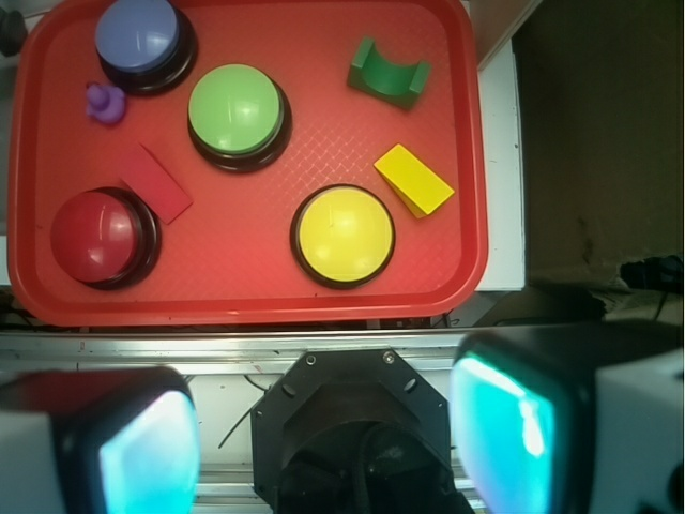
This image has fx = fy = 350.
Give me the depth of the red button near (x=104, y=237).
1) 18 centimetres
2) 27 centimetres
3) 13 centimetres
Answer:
2
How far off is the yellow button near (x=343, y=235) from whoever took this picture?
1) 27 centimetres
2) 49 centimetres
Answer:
1
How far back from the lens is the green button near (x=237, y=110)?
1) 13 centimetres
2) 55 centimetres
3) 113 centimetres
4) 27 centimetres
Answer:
4
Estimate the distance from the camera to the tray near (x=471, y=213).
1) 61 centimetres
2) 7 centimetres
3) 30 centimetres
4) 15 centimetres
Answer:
3
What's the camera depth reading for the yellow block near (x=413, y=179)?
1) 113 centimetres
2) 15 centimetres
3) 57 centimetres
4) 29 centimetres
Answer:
4
